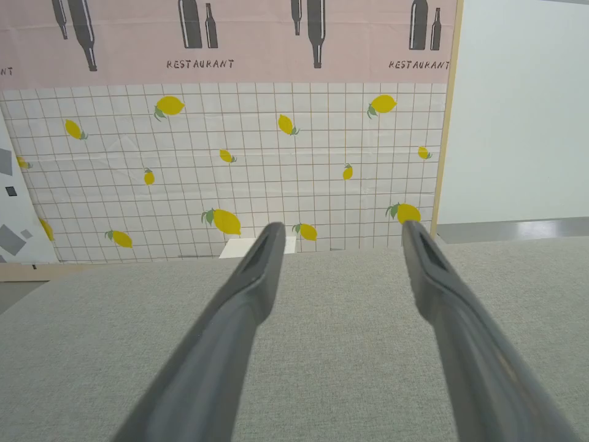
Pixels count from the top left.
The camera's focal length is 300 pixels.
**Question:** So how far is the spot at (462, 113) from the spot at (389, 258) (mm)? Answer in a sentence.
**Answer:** The spot at (462, 113) and the spot at (389, 258) are 823 mm apart.

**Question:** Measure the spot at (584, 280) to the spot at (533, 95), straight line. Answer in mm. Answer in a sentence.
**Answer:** The straight-line distance between the spot at (584, 280) and the spot at (533, 95) is 921 mm.

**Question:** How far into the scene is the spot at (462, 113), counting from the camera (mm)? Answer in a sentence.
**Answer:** The camera depth at the spot at (462, 113) is 973 mm.

